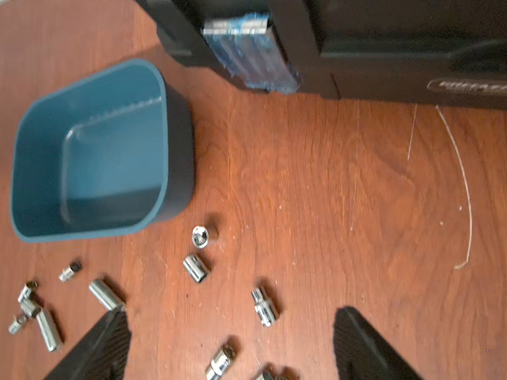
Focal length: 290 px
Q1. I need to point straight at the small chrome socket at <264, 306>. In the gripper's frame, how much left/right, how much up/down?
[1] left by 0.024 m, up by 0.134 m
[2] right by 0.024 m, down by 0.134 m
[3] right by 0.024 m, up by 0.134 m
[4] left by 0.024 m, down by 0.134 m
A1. [2] right by 0.024 m, down by 0.134 m

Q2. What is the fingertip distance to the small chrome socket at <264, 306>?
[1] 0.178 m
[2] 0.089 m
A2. [1] 0.178 m

